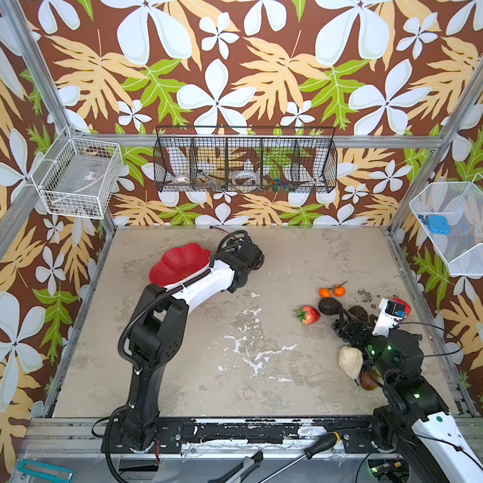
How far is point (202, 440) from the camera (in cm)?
75.1
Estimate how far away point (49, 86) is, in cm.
80.7
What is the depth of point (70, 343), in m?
0.961
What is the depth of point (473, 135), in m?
0.846
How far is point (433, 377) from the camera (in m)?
0.861
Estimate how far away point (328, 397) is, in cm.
82.4
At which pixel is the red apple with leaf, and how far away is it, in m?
(307, 315), 0.931 m
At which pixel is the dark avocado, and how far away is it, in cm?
(329, 306), 94.3 cm
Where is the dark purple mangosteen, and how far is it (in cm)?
(358, 311), 93.2 cm
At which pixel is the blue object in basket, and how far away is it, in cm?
(438, 224), 87.2 cm
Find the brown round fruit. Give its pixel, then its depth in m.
(368, 382), 0.804 m
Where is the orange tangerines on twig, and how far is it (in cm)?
(339, 290), 101.2 cm
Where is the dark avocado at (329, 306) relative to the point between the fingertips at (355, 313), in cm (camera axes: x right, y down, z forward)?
-2.7, 0.4, 13.9
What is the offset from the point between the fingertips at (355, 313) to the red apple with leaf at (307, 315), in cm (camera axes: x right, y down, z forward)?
-9.9, 3.0, 12.7
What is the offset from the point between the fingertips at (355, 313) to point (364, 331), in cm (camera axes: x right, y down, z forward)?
-2.0, 2.3, -10.8
